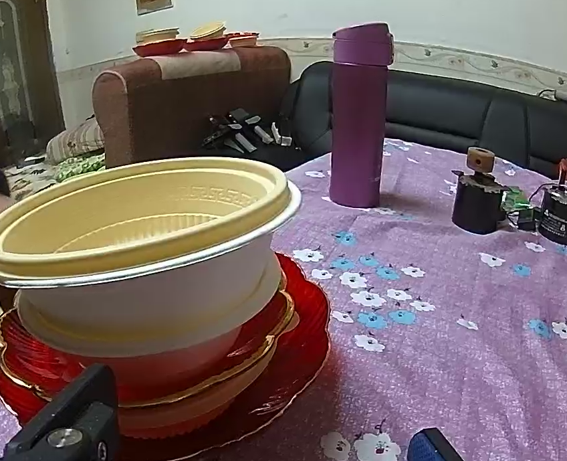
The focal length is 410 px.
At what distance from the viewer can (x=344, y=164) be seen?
0.488 meters

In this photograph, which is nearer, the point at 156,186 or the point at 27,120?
the point at 156,186

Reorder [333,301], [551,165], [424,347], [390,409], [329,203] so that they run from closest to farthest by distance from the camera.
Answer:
1. [390,409]
2. [424,347]
3. [333,301]
4. [329,203]
5. [551,165]

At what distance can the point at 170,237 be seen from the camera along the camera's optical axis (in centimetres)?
12.3

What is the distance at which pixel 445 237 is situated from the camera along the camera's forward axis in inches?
16.58

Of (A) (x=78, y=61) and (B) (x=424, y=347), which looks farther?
(A) (x=78, y=61)

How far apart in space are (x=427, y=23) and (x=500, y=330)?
170.1 centimetres

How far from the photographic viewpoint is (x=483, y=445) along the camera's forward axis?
0.195 metres

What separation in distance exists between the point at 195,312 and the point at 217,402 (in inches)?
1.69

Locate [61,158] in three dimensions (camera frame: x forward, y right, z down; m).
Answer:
(2.104, -1.249, -0.468)

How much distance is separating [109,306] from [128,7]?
284.5cm

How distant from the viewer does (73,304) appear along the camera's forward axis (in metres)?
0.128

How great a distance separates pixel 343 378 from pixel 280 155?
140.7cm

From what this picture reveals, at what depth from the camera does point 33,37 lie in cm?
257.7

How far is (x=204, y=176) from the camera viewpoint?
235mm

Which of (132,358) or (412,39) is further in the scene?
(412,39)

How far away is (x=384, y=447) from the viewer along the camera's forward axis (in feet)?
0.637

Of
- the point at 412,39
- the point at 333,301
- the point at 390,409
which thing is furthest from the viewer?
the point at 412,39

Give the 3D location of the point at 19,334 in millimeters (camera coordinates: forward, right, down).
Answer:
(180, -139, 49)

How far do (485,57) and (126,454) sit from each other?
1.855 m

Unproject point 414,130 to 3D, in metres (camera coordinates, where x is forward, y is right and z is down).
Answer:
(1.536, 0.512, -0.409)

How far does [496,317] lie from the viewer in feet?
0.994

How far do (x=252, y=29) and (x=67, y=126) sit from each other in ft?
6.433
